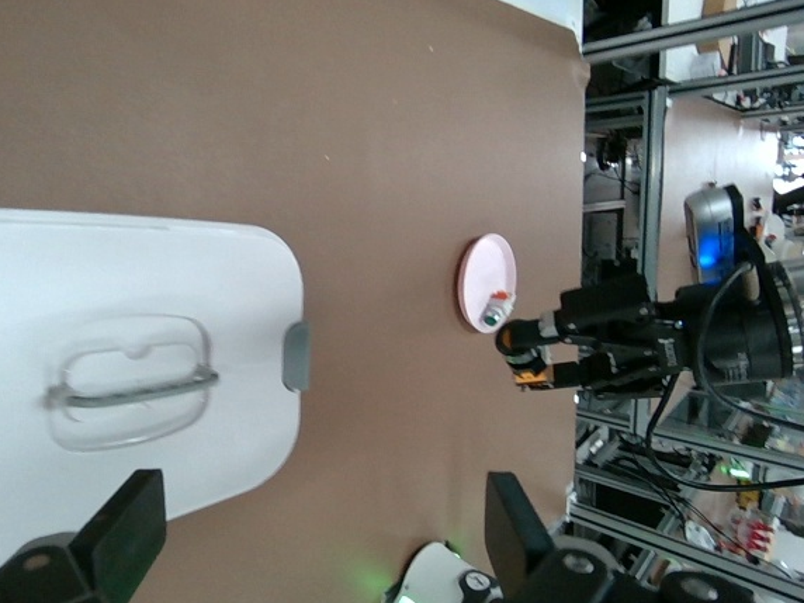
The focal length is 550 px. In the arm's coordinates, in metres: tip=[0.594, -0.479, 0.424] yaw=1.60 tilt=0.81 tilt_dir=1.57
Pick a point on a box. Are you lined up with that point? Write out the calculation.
Box: at (89, 360)
Going straight down, the gripper lands at: (41, 366)
Gap right in the image ≈ 0.030 m
Gap up in the image ≈ -0.001 m
Image right, in the arm's axes = (cos(yaw), sin(yaw)) = (cos(1.60), sin(1.60)) = (-0.029, 1.000)
Image up, in the arm's axes = (-sin(yaw), cos(yaw)) = (-1.000, -0.029)
Move = gap right × image right + gap up × image up = 0.030 × (-0.029, 1.000) + (-0.001) × (-1.000, -0.029) = (0.000, 0.030) m
Target = tip + move = (0.594, -0.479) + (0.000, 0.030) = (0.594, -0.449) m
Length of the move = √(0.000² + 0.030²) = 0.030 m
Lined up (within 0.02 m)? 0.030 ≥ 0.02, so no
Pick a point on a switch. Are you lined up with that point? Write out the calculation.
Switch: at (530, 360)
Going straight down, the gripper lands at: (41, 366)
Gap right in the image ≈ 0.337 m
Gap up in the image ≈ -0.032 m
Image right, in the arm's axes = (cos(yaw), sin(yaw)) = (cos(1.60), sin(1.60)) = (-0.029, 1.000)
Image up, in the arm's axes = (-sin(yaw), cos(yaw)) = (-1.000, -0.029)
Move = gap right × image right + gap up × image up = 0.337 × (-0.029, 1.000) + (-0.032) × (-1.000, -0.029) = (0.022, 0.338) m
Target = tip + move = (0.594, -0.479) + (0.022, 0.338) = (0.616, -0.141) m
Length of the move = √(0.022² + 0.338²) = 0.339 m
Lined up (within 0.02 m)? 0.339 ≥ 0.02, so no
